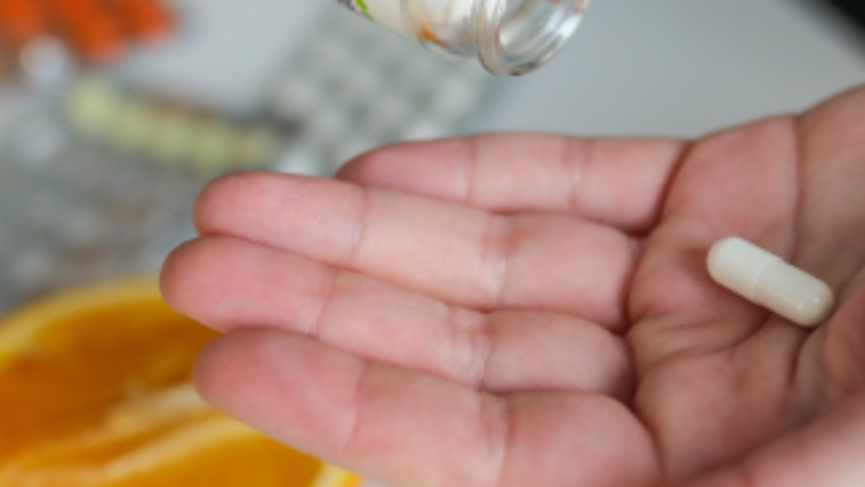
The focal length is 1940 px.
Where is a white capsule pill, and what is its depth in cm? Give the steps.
Pixel: (769, 282)
Edges: (709, 252), (831, 312)
Apparent span = √((831 - 709)² + (312 - 252)²) = 136 px
True span ≈ 2.1 cm
Distance from the camera = focal length × true span / apparent span = 1940 × 2.1 / 136 = 30.0 cm
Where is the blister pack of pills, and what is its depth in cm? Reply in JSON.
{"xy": [60, 204], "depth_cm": 40.9}
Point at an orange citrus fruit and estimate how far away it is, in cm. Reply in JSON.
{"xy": [117, 458], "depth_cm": 32.9}
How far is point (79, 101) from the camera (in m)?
0.43
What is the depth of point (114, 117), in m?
0.43
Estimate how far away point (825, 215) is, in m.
0.32
